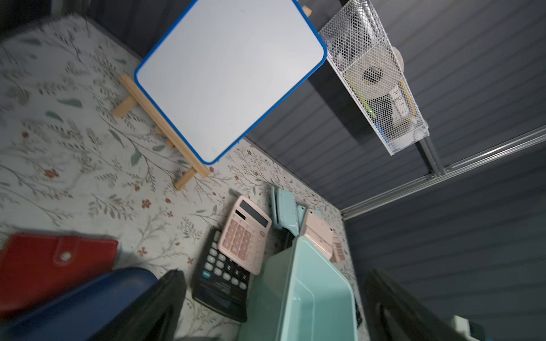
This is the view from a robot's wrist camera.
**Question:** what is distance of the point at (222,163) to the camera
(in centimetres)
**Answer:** 52.9

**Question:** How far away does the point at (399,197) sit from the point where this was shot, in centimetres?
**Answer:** 88.6

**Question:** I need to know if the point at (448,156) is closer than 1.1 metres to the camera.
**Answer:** Yes

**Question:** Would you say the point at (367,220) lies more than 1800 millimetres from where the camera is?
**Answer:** No

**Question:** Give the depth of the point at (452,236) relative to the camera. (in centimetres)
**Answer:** 70.8

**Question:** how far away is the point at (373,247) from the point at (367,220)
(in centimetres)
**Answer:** 12.2

